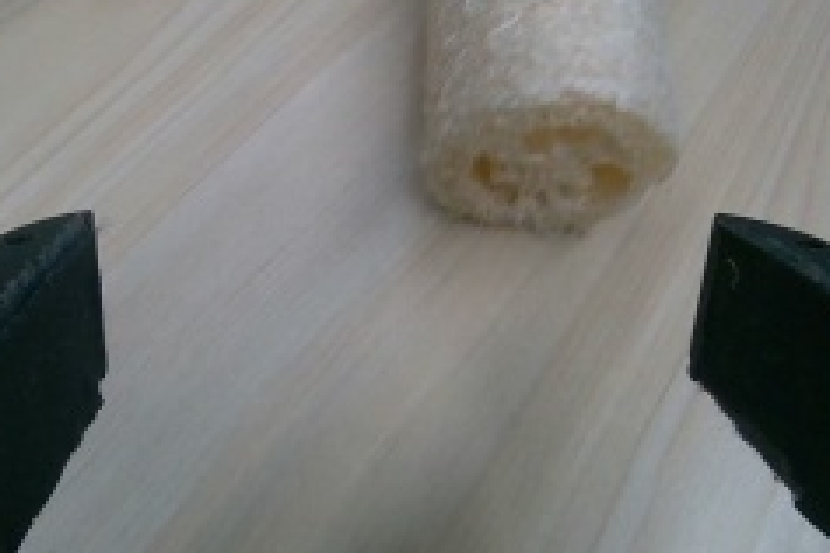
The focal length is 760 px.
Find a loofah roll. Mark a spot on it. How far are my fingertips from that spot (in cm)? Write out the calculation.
Where the fingertips would meet: pixel (397, 257), depth ≈ 11.4 cm
Loofah roll: pixel (541, 26), depth ≈ 13.7 cm
Forward = object depth − fingertip depth = 13.7 − 11.4 = 2.3 cm
Right of the fingertips ≈ 2.8 cm
Down from the fingertips ≈ -4.0 cm
Total distance = √(forward² + right² + down²) = √(2.3² + 2.8² + (-4.0)²) = 5.4 cm
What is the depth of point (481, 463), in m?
0.139
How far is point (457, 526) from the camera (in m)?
0.133
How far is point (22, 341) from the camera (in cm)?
7.4
